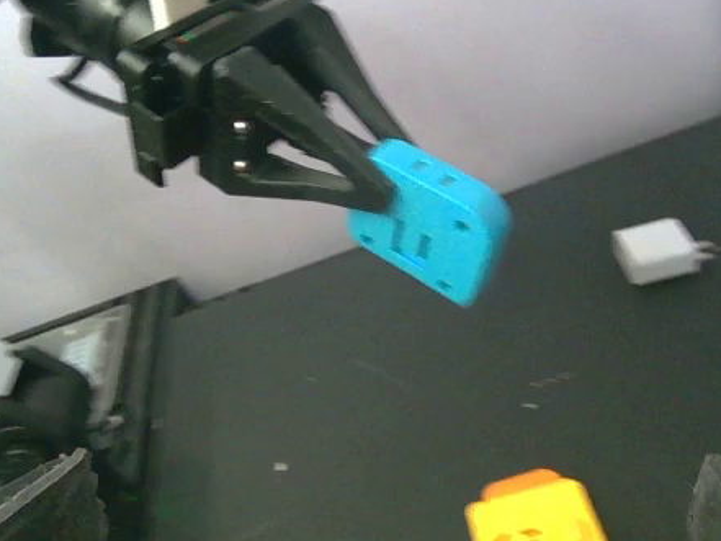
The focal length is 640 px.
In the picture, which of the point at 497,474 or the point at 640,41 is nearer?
the point at 497,474

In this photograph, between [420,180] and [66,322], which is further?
[66,322]

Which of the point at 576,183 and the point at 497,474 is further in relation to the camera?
the point at 576,183

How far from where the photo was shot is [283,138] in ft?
0.86

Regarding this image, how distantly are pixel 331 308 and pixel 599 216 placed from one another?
282 millimetres

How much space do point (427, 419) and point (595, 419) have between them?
12.6 cm

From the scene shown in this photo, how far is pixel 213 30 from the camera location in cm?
24.5

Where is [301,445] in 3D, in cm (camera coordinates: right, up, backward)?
(-4.7, -14.2, -52.1)

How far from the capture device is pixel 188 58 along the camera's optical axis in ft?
0.77

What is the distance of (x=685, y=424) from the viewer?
0.43m

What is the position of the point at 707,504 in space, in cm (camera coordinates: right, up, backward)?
(4.9, -3.3, -8.9)

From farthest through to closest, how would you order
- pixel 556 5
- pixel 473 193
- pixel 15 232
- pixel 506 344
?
pixel 15 232, pixel 556 5, pixel 506 344, pixel 473 193

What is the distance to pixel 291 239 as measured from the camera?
0.78 meters

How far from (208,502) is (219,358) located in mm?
164

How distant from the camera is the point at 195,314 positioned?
71.1cm

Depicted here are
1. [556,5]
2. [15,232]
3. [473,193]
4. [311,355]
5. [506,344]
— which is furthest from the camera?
[15,232]

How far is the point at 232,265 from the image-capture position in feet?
2.59

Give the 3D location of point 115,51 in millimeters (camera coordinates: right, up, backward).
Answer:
(-104, 93, -273)

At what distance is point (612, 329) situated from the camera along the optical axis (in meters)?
0.51

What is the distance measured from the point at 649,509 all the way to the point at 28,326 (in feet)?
2.35

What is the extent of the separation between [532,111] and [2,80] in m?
0.56

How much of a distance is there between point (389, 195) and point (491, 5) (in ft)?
1.62

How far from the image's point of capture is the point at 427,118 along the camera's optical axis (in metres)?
0.72
